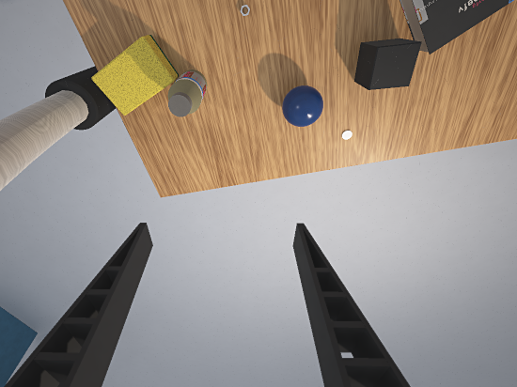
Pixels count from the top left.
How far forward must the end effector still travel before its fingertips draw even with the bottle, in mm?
248 mm

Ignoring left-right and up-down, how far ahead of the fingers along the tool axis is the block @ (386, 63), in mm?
291 mm

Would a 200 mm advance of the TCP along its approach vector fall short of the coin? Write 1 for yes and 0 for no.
1

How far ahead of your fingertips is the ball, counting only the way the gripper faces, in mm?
286 mm

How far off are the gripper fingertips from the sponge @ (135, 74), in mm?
346 mm

